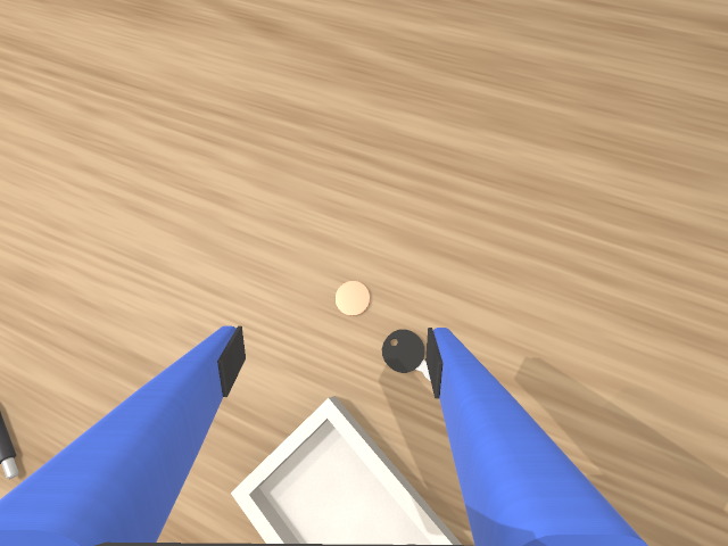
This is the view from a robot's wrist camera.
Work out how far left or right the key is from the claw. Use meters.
right 0.032

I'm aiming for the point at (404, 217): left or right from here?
right

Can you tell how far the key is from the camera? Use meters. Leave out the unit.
0.212

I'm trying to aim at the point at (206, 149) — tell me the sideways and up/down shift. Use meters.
left 0.094 / up 0.052

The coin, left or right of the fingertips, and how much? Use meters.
right 0.004

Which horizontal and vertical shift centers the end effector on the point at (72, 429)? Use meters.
left 0.160 / down 0.096

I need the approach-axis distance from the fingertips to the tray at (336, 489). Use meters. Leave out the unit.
0.024

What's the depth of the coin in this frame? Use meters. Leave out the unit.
0.223

